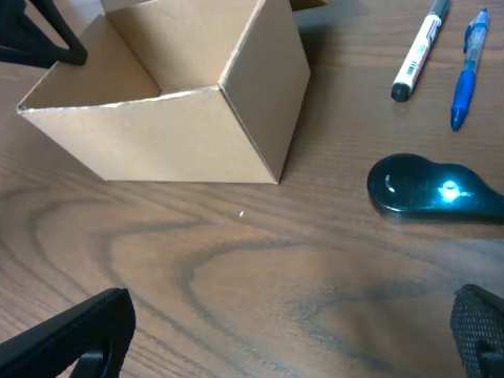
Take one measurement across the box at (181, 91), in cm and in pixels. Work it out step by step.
Physical size ~ 22.5 cm
Edges: (30, 91), (305, 91)
Apparent size = 305 - 30 = 275 px
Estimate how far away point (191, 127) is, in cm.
23.2
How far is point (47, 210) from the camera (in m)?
0.345
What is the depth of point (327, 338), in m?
0.194
